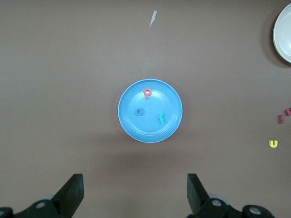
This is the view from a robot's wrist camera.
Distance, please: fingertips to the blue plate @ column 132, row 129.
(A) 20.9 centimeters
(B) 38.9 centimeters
B

